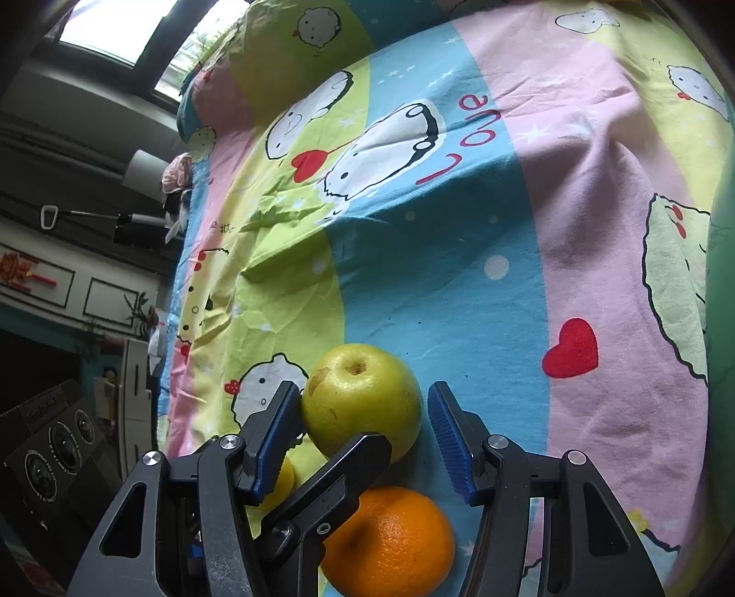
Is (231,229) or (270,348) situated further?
(231,229)

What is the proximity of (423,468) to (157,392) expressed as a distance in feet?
7.154

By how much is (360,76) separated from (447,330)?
0.317 metres

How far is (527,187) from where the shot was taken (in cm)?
10.4

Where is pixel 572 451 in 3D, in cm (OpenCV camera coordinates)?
(6.4, 4.3, 6.3)

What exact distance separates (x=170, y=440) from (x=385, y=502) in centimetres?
36.6

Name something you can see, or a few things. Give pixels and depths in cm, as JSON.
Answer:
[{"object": "cartoon bedsheet", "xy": [459, 256], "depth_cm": 13.4}, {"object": "yellow-green pear", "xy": [362, 402], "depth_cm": 10.1}]

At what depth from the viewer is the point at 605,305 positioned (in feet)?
0.264

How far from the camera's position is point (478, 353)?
0.404ft

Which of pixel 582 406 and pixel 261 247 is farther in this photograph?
pixel 261 247

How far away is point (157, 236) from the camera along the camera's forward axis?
41.16 inches

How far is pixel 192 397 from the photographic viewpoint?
289 millimetres

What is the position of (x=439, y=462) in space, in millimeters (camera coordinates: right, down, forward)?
(36, 71, 120)

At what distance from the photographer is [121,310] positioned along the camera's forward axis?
1638 mm

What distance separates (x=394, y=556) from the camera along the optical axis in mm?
75

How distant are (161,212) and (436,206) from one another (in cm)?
138.4

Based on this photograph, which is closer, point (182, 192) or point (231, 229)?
point (231, 229)

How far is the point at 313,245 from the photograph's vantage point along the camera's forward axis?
0.176m
